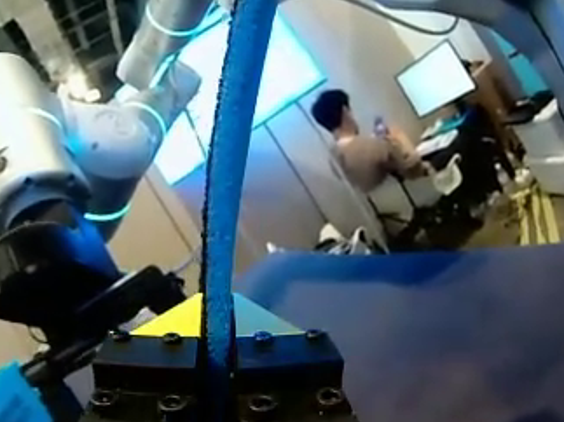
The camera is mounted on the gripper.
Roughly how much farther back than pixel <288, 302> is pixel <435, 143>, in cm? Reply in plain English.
The extra depth of pixel <435, 143> over pixel <288, 302> is 152 centimetres.
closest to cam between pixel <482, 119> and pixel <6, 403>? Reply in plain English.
Between pixel <6, 403> and pixel <482, 119>, the nearer to the camera turns out to be pixel <6, 403>.
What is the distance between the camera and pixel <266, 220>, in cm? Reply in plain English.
In this image, the depth of pixel <266, 220> is roughly 217 centimetres.
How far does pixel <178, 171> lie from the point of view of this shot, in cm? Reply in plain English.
The distance between the camera and pixel <178, 171> comes out to 199 centimetres.
